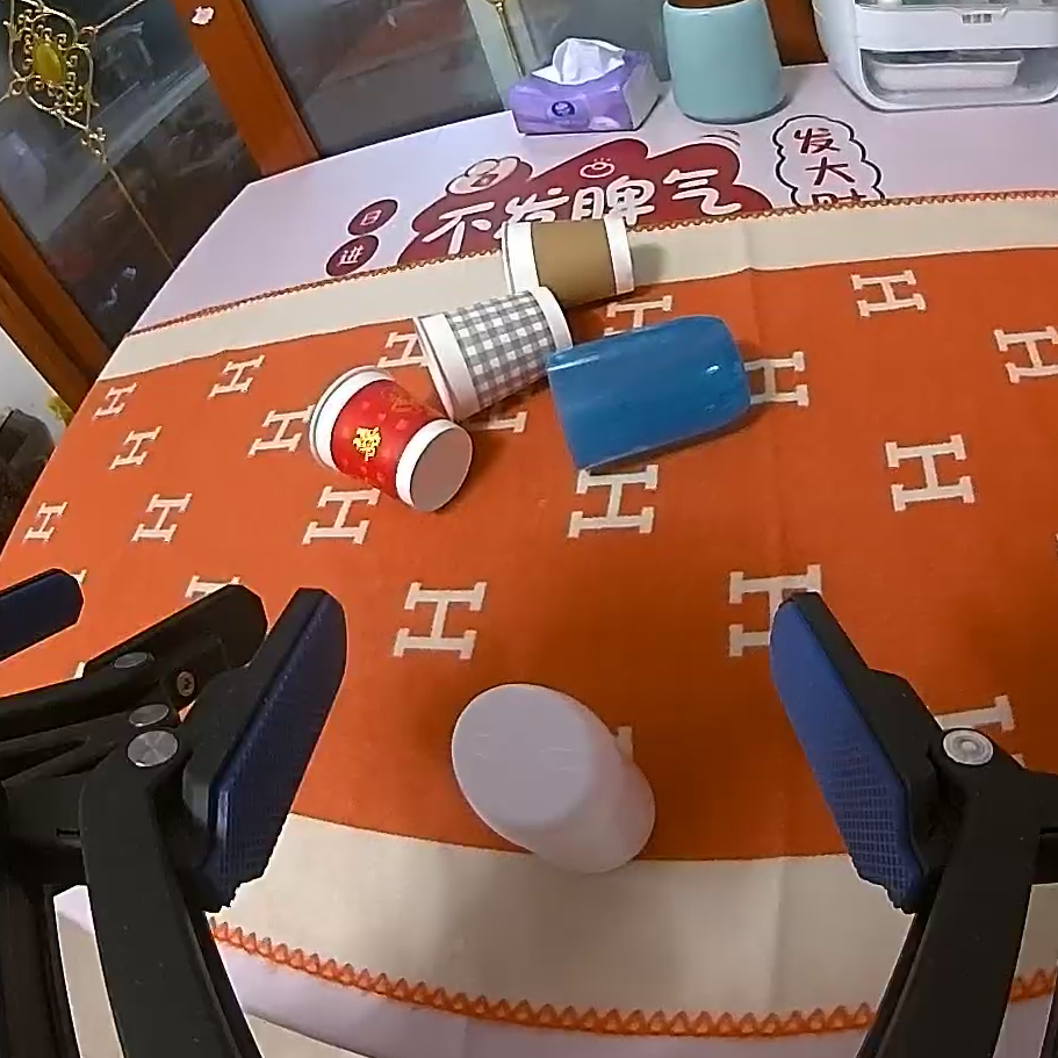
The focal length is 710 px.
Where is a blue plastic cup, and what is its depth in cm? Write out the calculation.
Position in the image: (632, 396)
Endpoints: (558, 414), (744, 367)
Apparent size = sqrt((744 - 558)**2 + (414 - 367)**2) = 192 px
Real size ~ 10.3 cm
Distance = focal length * real size / apparent size = 710 * 10.3 / 192 = 38.1 cm
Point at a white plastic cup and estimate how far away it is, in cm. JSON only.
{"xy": [541, 774], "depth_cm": 21.7}
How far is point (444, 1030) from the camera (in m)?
0.224
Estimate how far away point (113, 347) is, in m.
1.313
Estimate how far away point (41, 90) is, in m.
0.848
